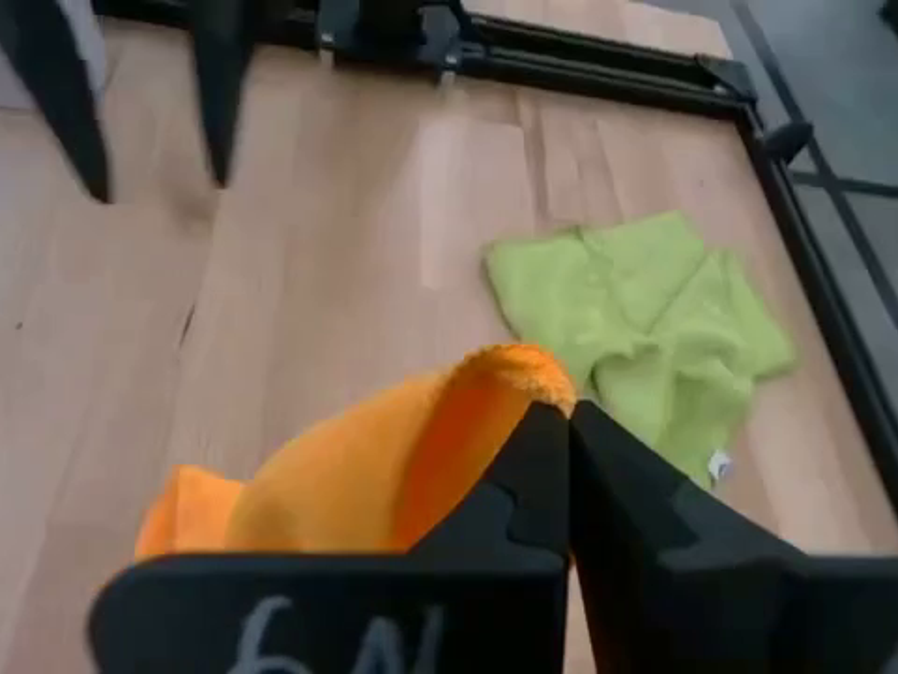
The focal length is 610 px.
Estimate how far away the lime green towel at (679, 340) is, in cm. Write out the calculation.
Real size ≈ 18.6 cm
Edges: (554, 235), (749, 400)
Size in pixels = √((749 - 554)² + (400 - 235)²) = 255 px
Depth = focal length · real size / size in pixels = 610 · 18.6 / 255 = 44.5 cm
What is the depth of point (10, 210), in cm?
37.6
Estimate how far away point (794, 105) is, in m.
2.49
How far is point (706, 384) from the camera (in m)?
0.41
